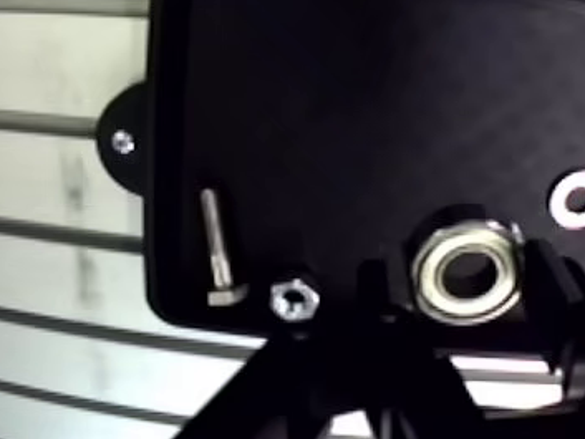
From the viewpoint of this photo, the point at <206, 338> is 0.285 metres away.
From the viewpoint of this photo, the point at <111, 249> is 0.269 metres away.
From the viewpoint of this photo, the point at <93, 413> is 0.313 metres away.
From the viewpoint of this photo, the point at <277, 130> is 0.232 metres away.
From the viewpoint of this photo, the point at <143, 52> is 0.229 metres away.
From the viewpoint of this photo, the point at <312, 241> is 0.249 metres away.
